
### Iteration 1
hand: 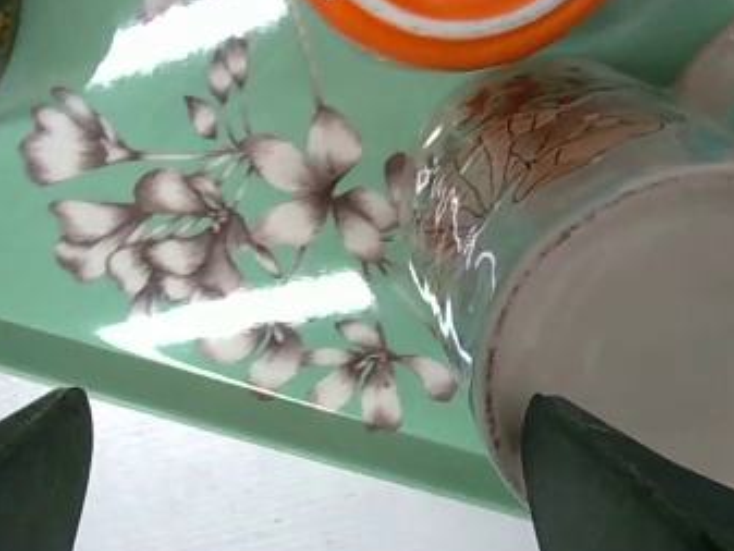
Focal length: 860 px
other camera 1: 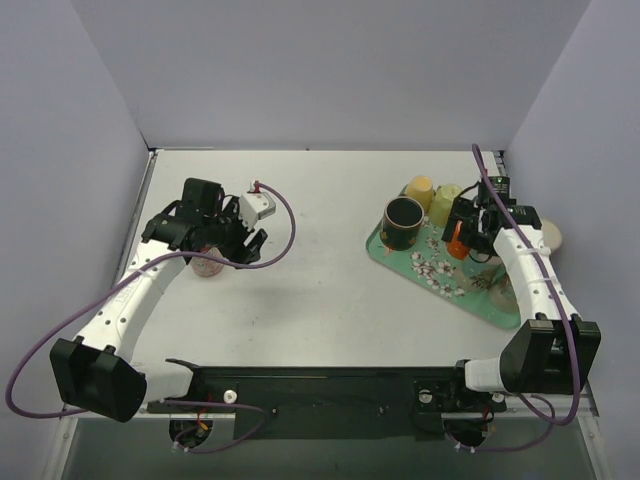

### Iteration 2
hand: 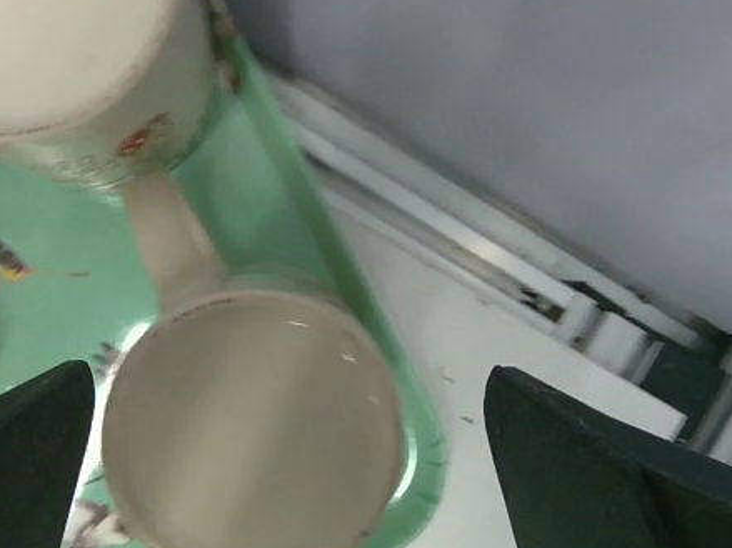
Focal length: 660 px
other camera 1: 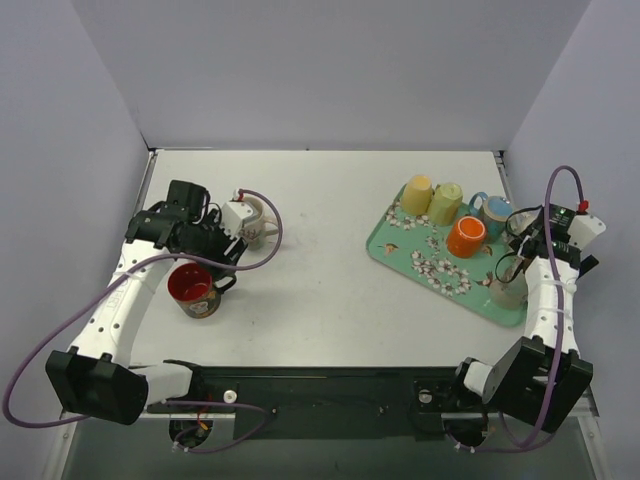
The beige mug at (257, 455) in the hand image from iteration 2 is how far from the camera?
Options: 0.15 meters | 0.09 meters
0.15 meters
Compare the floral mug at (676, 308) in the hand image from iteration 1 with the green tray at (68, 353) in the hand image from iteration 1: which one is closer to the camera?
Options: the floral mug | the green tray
the floral mug
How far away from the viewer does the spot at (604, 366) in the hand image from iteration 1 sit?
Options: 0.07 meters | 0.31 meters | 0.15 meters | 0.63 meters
0.15 meters
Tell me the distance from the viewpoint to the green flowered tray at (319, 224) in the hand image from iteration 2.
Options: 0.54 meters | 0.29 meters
0.29 meters
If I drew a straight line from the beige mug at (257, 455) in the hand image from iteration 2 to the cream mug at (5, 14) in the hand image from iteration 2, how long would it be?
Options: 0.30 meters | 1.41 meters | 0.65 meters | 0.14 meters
0.14 meters
